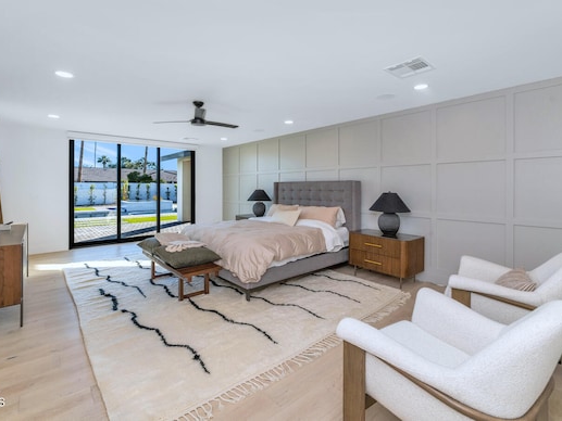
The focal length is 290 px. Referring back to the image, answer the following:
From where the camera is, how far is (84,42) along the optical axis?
236 centimetres

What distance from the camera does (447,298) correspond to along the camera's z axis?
5.87 ft

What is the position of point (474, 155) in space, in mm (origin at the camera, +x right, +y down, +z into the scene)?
(2386, -678, 3609)

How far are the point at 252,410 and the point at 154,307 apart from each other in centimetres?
185

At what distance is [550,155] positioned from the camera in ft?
10.1

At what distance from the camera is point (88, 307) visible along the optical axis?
314 centimetres

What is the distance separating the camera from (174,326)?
2738mm

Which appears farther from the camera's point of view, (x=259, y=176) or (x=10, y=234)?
(x=259, y=176)

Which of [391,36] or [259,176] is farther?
[259,176]

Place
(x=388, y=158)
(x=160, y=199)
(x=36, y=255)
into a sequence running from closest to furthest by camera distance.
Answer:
(x=388, y=158), (x=36, y=255), (x=160, y=199)

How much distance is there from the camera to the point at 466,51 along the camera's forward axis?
2.51m

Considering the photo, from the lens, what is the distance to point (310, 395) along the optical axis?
73.9 inches

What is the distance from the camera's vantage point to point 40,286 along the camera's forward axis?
12.6ft

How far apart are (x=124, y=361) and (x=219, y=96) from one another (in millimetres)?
2980

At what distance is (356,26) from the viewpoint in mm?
2137

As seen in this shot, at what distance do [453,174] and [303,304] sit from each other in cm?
256

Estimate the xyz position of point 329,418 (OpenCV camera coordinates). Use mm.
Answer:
(281, 1196, 1684)

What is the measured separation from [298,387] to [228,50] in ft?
8.75

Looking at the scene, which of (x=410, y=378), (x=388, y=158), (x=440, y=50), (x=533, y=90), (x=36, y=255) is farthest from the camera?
(x=36, y=255)

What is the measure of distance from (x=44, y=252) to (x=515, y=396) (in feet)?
23.5

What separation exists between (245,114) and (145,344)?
337 cm

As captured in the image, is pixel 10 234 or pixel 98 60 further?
pixel 10 234

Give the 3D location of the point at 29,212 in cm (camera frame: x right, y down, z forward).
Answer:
(-473, 3, 553)
